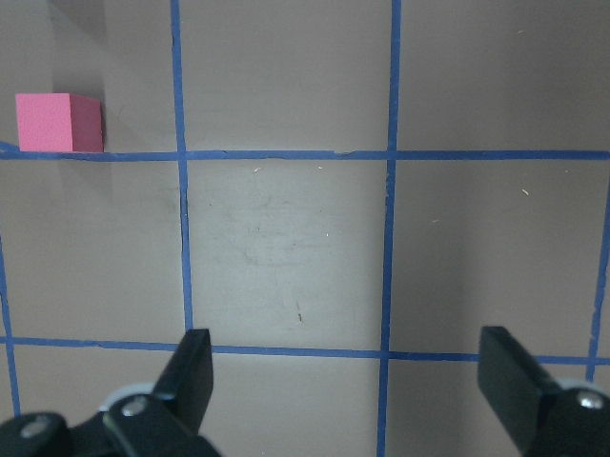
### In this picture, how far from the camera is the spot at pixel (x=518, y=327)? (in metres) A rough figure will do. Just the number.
0.52

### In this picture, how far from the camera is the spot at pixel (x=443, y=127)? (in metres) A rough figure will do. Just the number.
0.49

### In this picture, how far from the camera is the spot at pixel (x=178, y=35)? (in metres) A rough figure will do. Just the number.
0.49

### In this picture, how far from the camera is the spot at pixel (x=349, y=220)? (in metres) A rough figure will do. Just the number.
0.51

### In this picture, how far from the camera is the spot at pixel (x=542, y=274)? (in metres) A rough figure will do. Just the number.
0.51

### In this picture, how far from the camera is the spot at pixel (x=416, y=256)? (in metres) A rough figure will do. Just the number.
0.52

